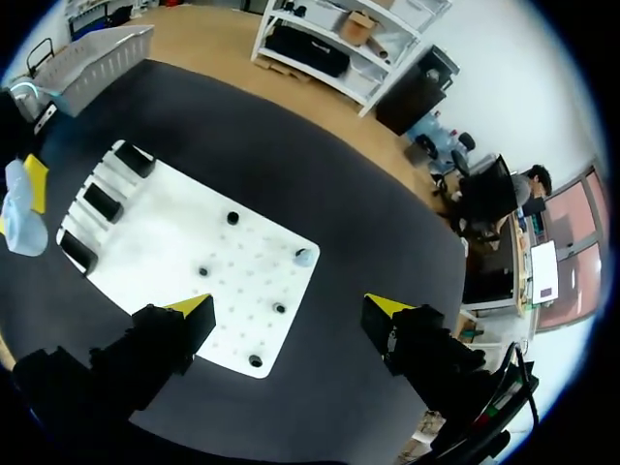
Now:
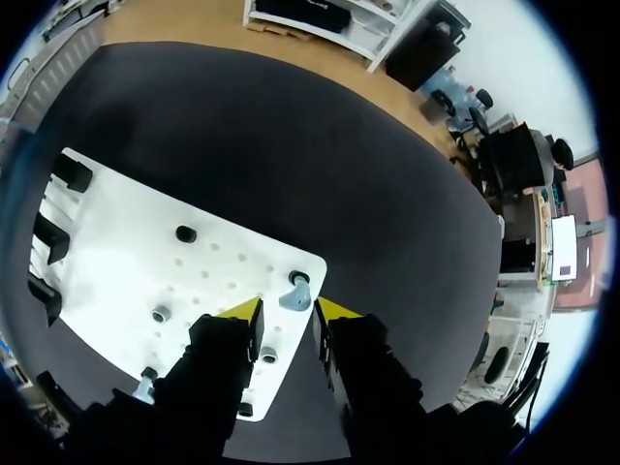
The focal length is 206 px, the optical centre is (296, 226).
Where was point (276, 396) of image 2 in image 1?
[280, 352]
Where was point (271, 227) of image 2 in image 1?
[285, 222]
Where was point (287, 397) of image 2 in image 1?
[287, 355]
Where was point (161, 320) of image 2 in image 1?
[204, 274]
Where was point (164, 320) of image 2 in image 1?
[206, 275]
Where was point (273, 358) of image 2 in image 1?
[283, 309]
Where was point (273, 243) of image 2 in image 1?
[287, 232]
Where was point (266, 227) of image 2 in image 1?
[282, 222]
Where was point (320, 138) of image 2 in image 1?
[318, 171]
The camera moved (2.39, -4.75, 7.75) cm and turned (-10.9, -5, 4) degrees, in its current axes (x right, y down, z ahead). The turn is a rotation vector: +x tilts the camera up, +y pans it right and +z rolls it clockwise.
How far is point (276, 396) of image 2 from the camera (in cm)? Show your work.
Match in image 1: (280, 352)
Lens distortion: too large to triangulate
Estimated depth ≈ 12.7 cm
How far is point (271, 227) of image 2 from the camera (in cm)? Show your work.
Match in image 1: (285, 222)
Lens distortion: small
Without the rotation = (285, 222) rotated by (10.9, 5, -4) degrees = (301, 182)
Shift in y = 182 − 227 = -45 px
Pixels from centre = 182 − 226 = -44 px
Depth = (focal length × move down − pixels from centre × move ahead) / shift = (206 × (-4.75) − (-44) × 7.75) / (-45) = (-978.5 − (-341)) / (-45) = -637.5 / (-45) = 14.2 cm
